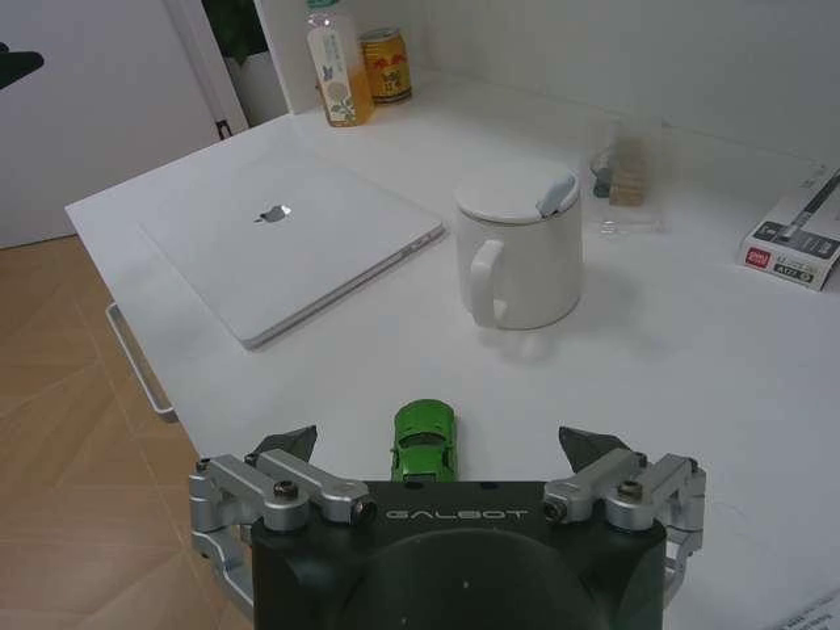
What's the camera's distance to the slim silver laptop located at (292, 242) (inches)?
Approx. 19 inches

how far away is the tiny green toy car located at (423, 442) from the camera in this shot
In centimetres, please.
Approx. 30 centimetres

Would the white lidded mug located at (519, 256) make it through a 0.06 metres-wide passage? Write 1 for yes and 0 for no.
0

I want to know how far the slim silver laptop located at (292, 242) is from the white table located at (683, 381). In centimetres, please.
Approx. 35 centimetres

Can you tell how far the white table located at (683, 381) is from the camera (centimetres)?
Approx. 33 centimetres

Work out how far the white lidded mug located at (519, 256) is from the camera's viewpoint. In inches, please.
Approx. 13 inches

